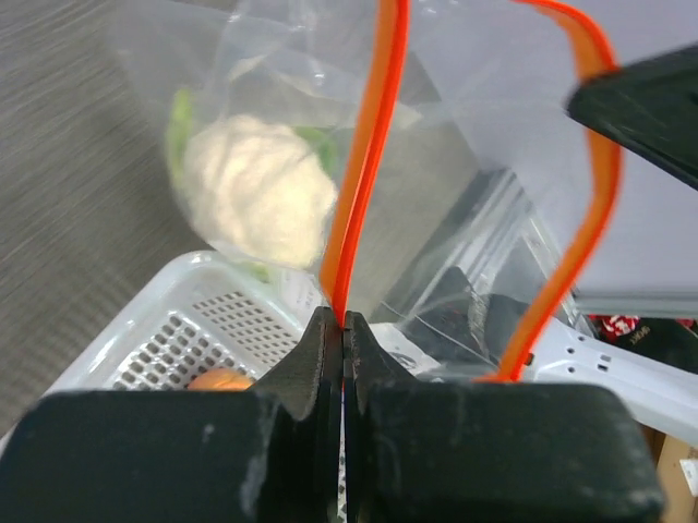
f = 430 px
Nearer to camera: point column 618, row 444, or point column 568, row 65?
point column 618, row 444
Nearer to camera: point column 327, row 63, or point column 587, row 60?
point column 587, row 60
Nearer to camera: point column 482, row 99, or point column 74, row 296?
point column 74, row 296
